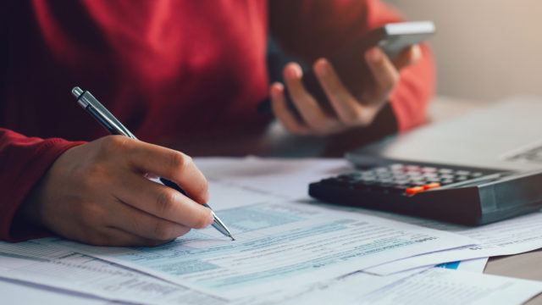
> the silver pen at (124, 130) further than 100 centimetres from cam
no
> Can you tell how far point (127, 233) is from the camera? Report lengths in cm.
around 59.4 centimetres
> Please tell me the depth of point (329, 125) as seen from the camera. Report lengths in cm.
around 94.0 centimetres
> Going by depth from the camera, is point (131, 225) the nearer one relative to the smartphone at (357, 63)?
yes
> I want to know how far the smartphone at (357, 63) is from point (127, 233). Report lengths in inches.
around 13.6 inches
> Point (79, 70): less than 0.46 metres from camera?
no
